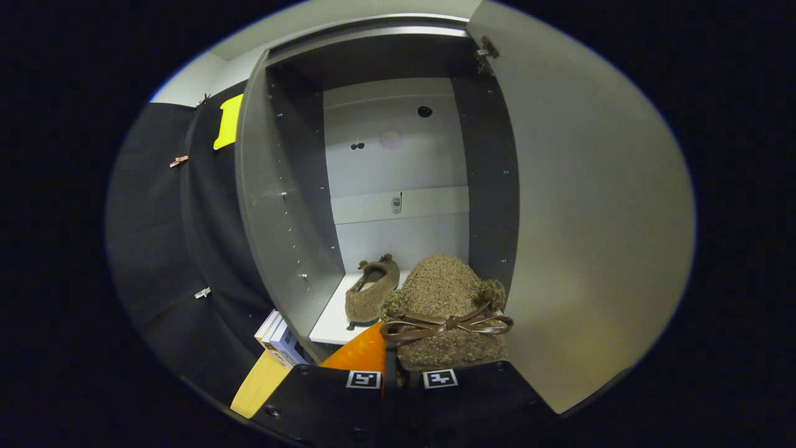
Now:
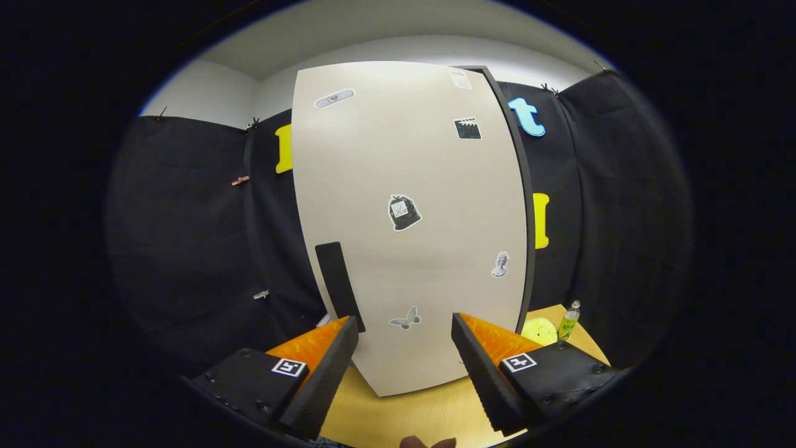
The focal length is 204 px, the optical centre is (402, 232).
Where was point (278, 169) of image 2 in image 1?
[216, 145]
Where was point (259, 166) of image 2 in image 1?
[197, 143]
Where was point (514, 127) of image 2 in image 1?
moved
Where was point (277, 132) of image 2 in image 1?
[223, 105]
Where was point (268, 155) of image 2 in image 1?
[208, 130]
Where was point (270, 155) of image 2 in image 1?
[209, 130]
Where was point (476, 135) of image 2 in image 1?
moved
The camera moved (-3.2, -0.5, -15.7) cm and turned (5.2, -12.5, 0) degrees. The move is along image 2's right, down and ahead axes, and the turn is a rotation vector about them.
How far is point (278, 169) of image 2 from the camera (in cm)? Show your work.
Same point in image 1: (216, 145)
Lens distortion: too large to triangulate
Depth ≈ 84.2 cm
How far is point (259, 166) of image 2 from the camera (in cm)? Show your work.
Same point in image 1: (197, 143)
Lens distortion: too large to triangulate
Depth ≈ 83.7 cm
